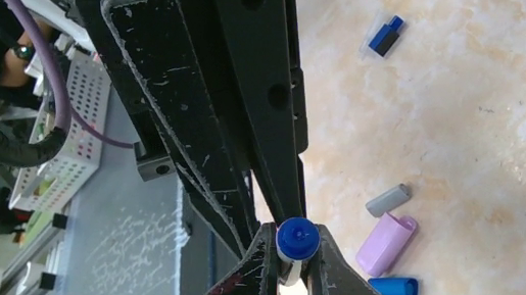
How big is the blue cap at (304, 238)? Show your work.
True size ≈ 1.2 cm
Edge pixels: (276, 238), (320, 238)
Apparent size = 320 − 276 = 44 px
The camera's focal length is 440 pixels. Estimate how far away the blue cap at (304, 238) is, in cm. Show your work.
Depth = focal length × true size ÷ apparent size = 440 × 1.2 ÷ 44 = 12.0 cm
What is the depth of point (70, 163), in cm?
77.0
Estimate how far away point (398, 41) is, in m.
0.366
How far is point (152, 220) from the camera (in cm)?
56.8
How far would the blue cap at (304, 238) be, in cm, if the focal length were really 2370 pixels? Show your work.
Depth = focal length × true size ÷ apparent size = 2370 × 1.2 ÷ 44 = 64.6 cm
